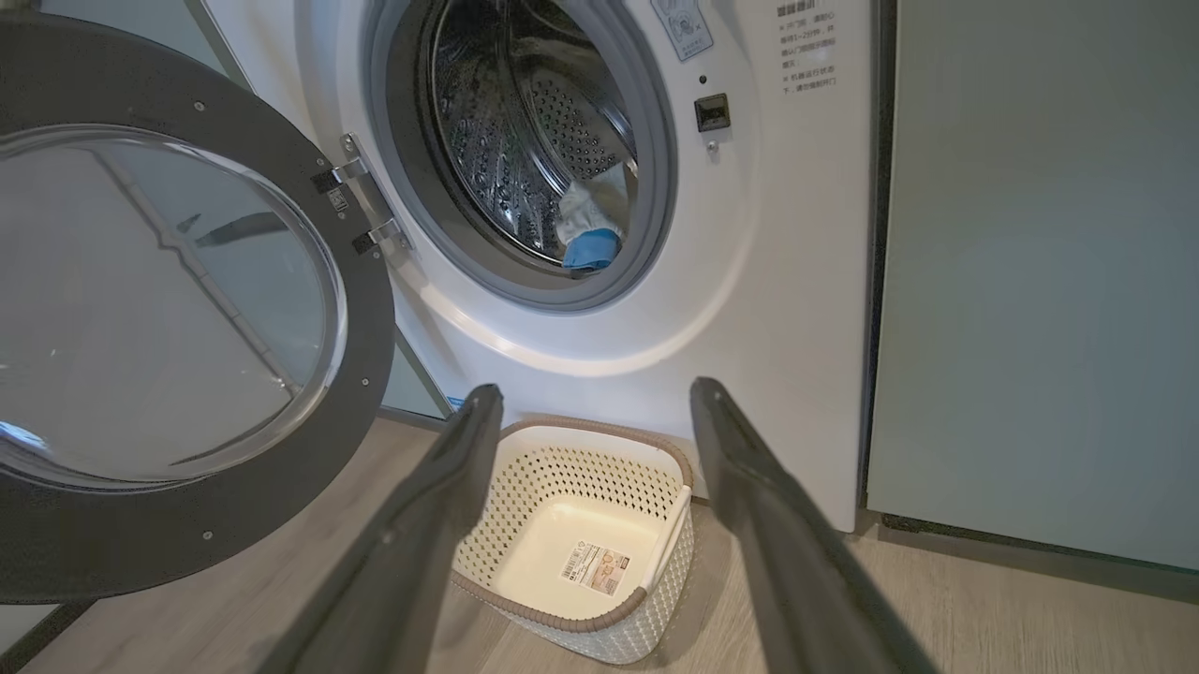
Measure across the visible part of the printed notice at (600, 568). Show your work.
Physical size: about 7.2 cm
Edges: (570, 558), (622, 576)
Apparent size = sqrt((622 - 570)^2 + (576 - 558)^2) = 55 px
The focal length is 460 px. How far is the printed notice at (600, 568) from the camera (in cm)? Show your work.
Depth = focal length * physical size / apparent size = 460 * 7.2 / 55 = 60.2 cm
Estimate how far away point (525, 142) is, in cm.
71.9
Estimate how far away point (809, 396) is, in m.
0.40
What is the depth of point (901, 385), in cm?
34.8
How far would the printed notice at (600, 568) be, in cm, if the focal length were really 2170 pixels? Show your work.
Depth = focal length * physical size / apparent size = 2170 * 7.2 / 55 = 284.1 cm
